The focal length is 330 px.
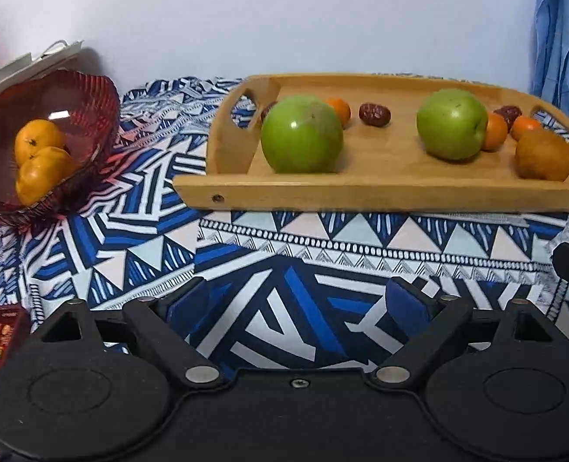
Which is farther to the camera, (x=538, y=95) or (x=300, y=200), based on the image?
(x=538, y=95)

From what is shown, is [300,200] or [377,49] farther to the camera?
[377,49]

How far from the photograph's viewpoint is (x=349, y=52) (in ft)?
1.71

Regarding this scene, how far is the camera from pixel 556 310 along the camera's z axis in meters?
0.14

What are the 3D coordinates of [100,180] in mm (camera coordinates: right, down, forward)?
(-187, -47, 290)

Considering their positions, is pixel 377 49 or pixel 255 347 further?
pixel 377 49

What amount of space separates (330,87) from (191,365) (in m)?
0.38

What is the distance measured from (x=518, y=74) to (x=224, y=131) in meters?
0.67

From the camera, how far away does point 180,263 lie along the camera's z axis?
0.19 meters

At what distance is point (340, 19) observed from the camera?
47.9 cm

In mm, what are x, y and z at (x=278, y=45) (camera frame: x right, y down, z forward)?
(-14, -330, 517)

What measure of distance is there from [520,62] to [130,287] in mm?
782

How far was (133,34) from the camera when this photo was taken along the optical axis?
49.0cm

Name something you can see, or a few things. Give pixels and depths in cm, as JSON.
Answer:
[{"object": "red bowl", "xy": [96, 110], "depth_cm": 30.1}]

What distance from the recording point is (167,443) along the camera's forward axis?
0.04 metres

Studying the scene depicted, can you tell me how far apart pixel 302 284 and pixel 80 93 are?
0.34 meters

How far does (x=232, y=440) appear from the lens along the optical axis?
0.153ft

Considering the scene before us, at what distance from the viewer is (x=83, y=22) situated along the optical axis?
1.502 feet
